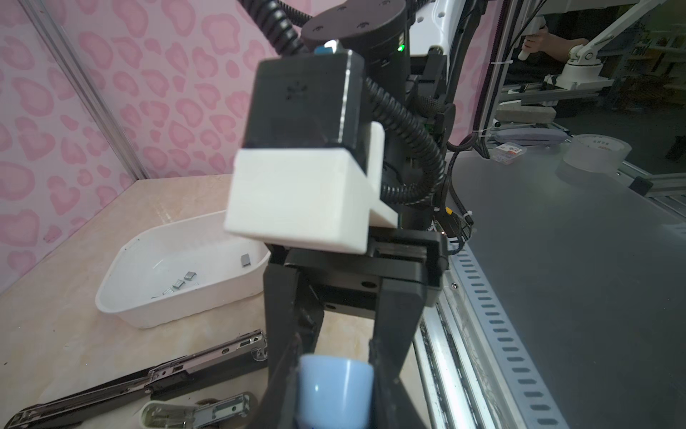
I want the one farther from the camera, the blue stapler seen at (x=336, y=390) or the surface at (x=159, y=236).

the surface at (x=159, y=236)

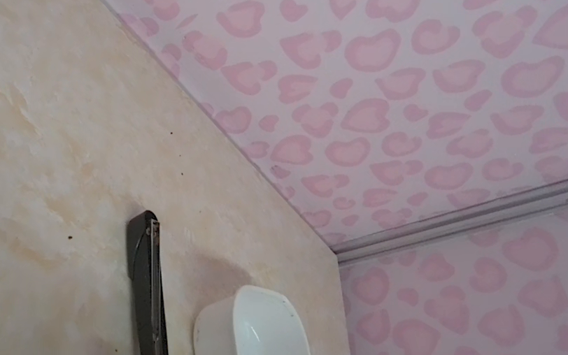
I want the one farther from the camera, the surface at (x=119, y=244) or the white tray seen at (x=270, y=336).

the white tray seen at (x=270, y=336)

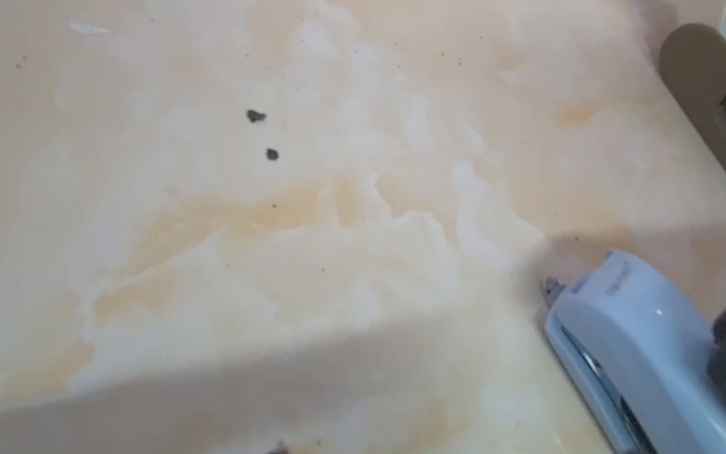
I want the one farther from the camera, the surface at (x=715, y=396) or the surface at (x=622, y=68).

the surface at (x=622, y=68)

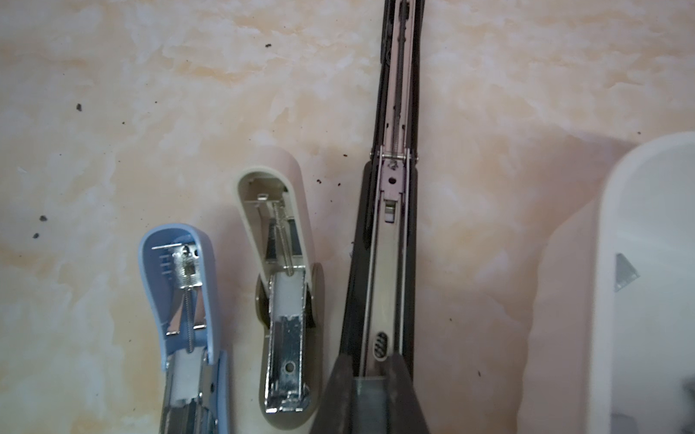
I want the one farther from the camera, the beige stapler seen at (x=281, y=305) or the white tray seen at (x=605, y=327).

the beige stapler

